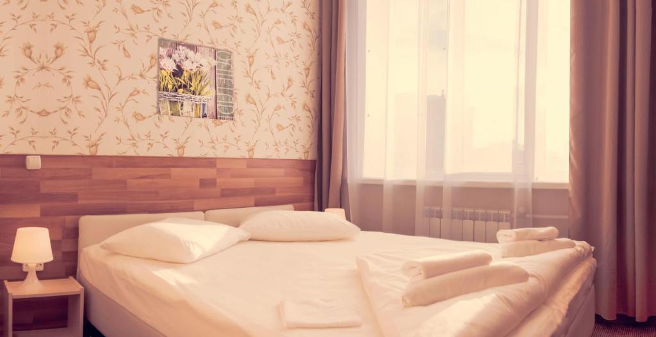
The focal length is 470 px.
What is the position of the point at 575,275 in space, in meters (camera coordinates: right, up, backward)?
(1.13, -0.49, -2.14)

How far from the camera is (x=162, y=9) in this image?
3361 millimetres

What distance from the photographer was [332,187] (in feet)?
14.0

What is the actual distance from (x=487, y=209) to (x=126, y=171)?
2.65m

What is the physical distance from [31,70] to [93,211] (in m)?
0.94

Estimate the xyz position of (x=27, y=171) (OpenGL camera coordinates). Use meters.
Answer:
(-1.81, -0.02, -2.83)

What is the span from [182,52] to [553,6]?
2723mm

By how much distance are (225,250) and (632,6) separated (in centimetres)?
300

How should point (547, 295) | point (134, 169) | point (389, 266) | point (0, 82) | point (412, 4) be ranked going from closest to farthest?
point (547, 295) < point (389, 266) < point (0, 82) < point (134, 169) < point (412, 4)

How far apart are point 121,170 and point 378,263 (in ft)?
6.56

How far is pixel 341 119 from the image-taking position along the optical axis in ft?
14.0

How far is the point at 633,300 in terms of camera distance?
119 inches

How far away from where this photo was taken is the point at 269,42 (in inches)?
159

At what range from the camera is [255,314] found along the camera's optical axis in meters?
1.56

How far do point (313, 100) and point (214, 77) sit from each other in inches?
43.2

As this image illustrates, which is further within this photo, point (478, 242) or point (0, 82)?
point (478, 242)

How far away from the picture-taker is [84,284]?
279 cm

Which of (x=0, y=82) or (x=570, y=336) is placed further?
(x=0, y=82)

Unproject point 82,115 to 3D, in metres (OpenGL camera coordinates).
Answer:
(-1.58, 0.34, -3.03)

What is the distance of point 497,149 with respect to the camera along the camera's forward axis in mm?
3590

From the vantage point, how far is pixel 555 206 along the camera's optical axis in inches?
133

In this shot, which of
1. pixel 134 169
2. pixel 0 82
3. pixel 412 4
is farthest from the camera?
pixel 412 4

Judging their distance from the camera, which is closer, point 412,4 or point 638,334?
point 638,334
